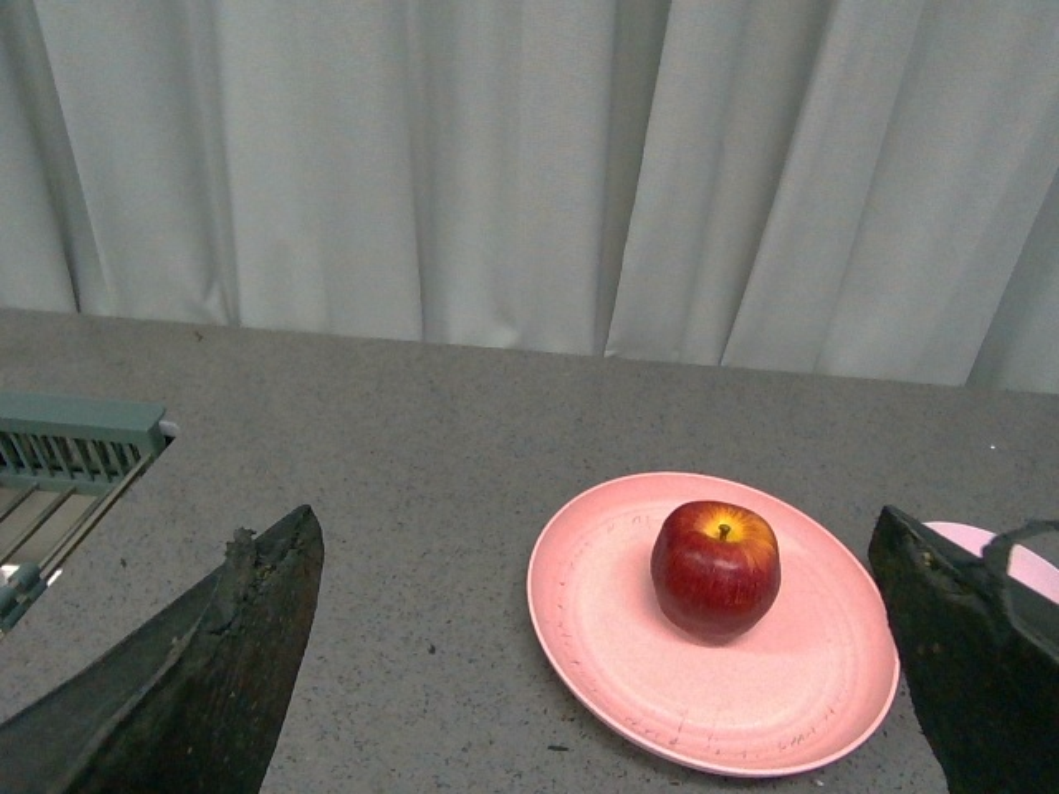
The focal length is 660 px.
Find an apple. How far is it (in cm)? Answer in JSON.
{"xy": [715, 554], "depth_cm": 37.8}
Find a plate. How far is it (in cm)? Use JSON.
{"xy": [778, 702], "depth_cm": 38.1}
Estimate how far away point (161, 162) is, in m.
0.650
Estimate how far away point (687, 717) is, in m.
0.370
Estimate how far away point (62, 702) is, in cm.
6.2
